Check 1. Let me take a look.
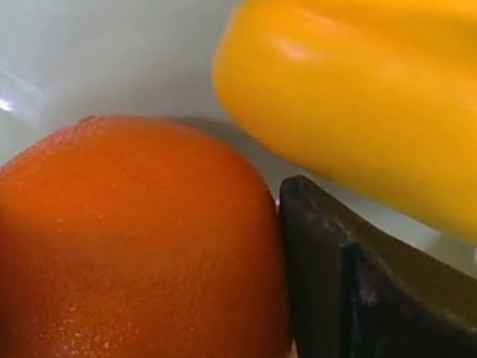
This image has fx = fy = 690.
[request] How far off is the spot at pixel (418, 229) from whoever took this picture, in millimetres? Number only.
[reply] 187
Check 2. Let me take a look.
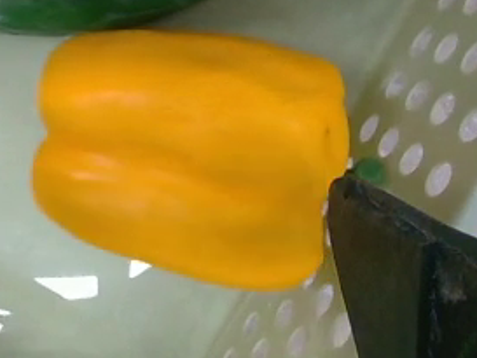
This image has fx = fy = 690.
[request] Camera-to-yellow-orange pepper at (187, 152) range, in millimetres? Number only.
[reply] 164
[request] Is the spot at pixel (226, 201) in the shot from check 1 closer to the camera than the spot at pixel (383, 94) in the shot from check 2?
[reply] yes
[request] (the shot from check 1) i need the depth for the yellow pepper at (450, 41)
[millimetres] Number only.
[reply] 108
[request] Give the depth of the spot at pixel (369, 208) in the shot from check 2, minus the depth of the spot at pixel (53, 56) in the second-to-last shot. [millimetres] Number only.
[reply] -39
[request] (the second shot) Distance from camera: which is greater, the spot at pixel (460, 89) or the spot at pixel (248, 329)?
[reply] spot at pixel (248, 329)
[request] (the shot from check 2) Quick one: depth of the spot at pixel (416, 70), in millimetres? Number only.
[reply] 205
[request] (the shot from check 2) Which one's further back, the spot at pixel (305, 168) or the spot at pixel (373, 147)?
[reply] spot at pixel (373, 147)
